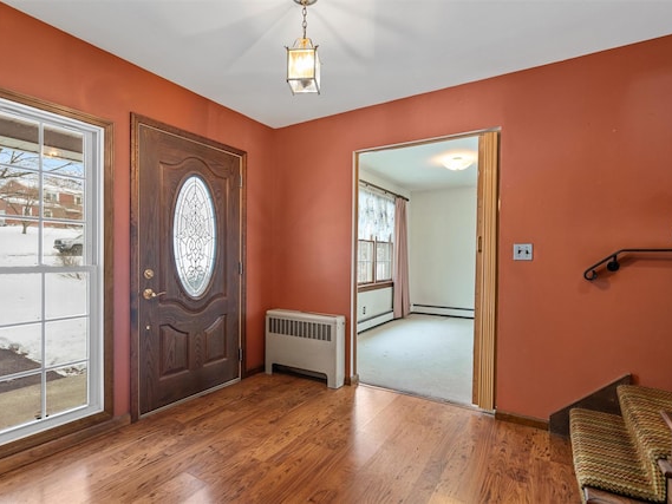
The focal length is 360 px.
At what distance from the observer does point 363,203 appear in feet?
19.1

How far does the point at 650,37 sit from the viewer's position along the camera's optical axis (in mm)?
2205

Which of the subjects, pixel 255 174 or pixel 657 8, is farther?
pixel 255 174

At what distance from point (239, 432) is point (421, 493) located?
4.18 feet

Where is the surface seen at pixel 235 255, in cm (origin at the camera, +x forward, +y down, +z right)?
(344, 3, -96)

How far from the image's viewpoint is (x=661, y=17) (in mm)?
2018

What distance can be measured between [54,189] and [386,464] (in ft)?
8.67

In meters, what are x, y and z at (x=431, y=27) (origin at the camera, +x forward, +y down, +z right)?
(2.16, -1.35, 0.58)

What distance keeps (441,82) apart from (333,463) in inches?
111

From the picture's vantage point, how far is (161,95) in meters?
2.79

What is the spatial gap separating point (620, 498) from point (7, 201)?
345 cm

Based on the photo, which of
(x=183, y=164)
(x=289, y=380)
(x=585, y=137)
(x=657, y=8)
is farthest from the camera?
(x=289, y=380)

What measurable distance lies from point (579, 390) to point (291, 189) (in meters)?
2.99

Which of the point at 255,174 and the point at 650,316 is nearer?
the point at 650,316

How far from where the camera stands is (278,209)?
387cm

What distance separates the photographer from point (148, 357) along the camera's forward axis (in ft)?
8.92

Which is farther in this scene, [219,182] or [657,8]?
[219,182]

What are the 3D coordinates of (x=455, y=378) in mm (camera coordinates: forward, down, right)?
(3554, 1257, 1187)

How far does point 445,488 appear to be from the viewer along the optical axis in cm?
191

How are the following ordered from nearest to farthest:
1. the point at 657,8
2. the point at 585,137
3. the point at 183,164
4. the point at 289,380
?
the point at 657,8 < the point at 585,137 < the point at 183,164 < the point at 289,380

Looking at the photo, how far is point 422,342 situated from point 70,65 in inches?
183

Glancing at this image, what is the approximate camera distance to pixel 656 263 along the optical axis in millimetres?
2203

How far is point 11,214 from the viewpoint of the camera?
2052mm
